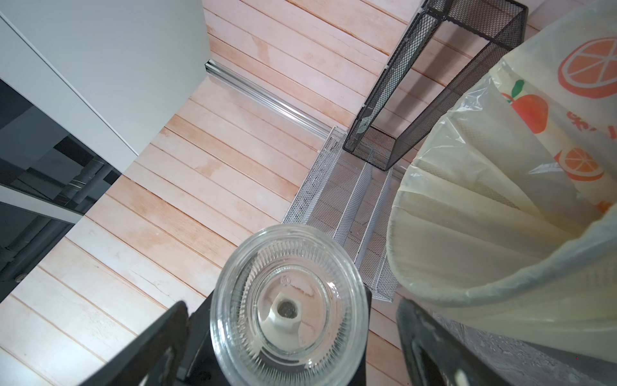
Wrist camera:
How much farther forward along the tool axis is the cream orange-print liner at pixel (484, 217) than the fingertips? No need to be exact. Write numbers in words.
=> seven inches
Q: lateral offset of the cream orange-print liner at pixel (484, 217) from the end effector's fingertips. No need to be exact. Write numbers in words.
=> right: ten inches
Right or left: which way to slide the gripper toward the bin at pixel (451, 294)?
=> right
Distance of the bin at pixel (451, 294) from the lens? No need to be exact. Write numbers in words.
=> six inches
